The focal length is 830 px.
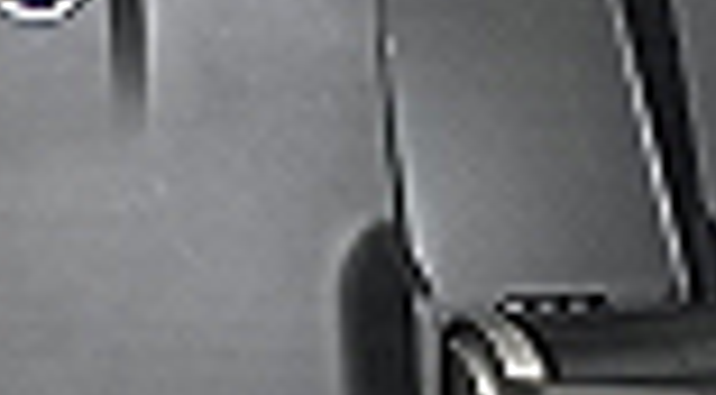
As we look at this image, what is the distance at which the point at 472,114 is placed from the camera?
0.516 metres

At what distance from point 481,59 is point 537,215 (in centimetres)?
10.7

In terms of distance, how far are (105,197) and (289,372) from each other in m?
0.123

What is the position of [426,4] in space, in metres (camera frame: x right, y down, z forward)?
(0.044, -0.121, 0.537)

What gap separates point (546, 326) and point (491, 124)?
184mm

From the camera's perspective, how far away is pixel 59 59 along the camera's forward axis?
0.425m

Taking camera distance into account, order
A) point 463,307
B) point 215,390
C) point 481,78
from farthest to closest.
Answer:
point 481,78 → point 463,307 → point 215,390

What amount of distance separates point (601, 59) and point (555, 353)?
0.270m

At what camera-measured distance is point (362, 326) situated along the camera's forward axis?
1.345 ft

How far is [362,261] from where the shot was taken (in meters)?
0.424

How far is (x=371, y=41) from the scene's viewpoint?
46.8 cm

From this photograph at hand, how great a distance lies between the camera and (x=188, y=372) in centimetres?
39.4

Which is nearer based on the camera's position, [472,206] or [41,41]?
[41,41]

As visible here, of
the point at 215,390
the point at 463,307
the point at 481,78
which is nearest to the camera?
the point at 215,390

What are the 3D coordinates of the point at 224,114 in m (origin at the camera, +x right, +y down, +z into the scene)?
(-0.068, -0.042, 0.437)

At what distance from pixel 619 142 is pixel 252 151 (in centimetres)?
24.5

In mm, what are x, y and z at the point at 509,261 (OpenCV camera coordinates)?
(89, 38, 485)

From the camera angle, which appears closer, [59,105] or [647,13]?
[59,105]

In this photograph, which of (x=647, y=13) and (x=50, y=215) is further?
(x=647, y=13)

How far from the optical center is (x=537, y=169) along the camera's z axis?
0.514 m

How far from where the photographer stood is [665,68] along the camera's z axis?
0.537m

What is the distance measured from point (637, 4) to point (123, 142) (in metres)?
0.348

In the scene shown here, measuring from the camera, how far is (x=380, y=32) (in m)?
0.472
